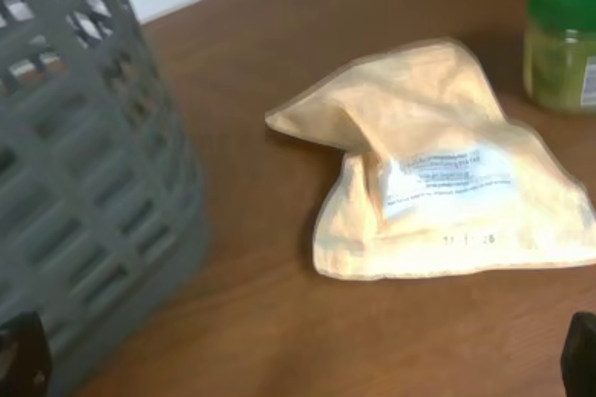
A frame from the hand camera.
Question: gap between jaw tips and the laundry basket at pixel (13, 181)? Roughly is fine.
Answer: 16 cm

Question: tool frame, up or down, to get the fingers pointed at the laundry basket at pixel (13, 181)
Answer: down

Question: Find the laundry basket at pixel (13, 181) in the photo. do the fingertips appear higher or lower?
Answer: lower

